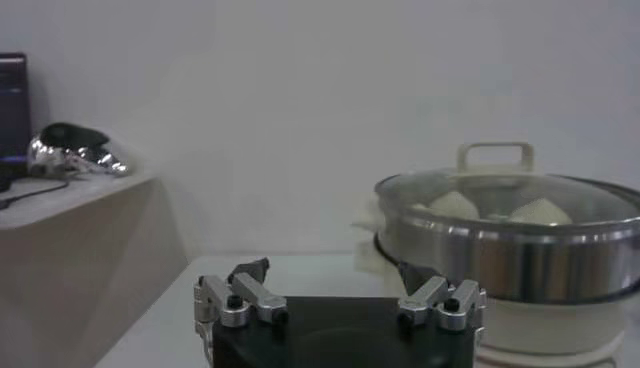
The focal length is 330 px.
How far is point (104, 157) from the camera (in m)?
0.67
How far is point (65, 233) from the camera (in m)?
0.78
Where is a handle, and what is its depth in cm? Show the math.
Position in the image: (525, 165)
Edge pixels: (457, 157), (533, 156)
Size in pixels = sqrt((533 - 457)^2 + (157 - 156)^2) = 76 px
True size: about 16.4 cm
Depth = focal length * true size / size in pixels = 330 * 16.4 / 76 = 71.2 cm
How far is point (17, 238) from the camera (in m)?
0.78
